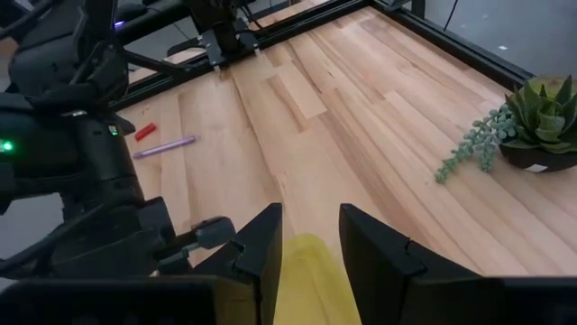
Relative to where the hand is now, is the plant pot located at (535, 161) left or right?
Right
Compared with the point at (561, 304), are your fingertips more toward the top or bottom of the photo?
Top
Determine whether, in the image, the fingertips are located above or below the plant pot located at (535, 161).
Below
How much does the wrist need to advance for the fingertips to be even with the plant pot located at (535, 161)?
20.9 cm
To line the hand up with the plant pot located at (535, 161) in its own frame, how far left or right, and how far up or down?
26.8 cm to the right, 5.3 cm down
